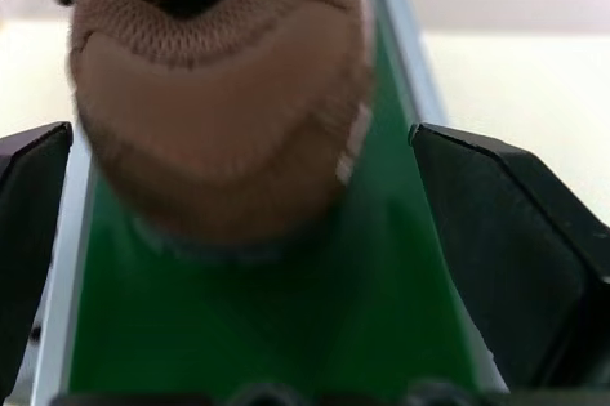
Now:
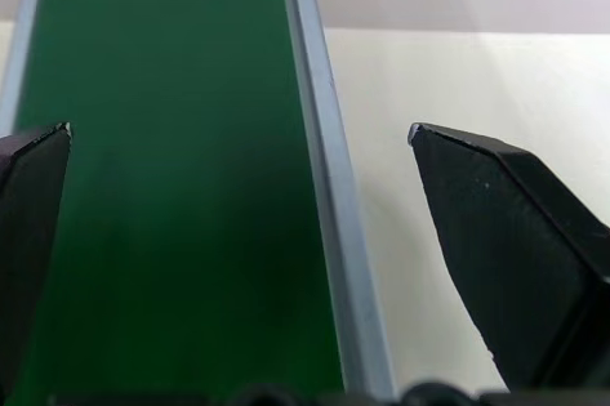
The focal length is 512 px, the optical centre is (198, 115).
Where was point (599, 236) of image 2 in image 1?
on the gripper
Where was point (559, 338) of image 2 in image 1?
on the gripper
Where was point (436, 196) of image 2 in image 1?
on the gripper
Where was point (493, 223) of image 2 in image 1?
on the gripper
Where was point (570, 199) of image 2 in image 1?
on the gripper
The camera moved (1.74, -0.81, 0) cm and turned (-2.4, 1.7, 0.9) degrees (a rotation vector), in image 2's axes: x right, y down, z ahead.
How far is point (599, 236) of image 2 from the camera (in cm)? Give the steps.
Same point in image 1: it moves with the camera, so can't triangulate
Depth: about 6.4 cm
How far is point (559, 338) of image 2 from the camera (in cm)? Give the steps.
Same point in image 1: it moves with the camera, so can't triangulate
Depth: about 6.5 cm
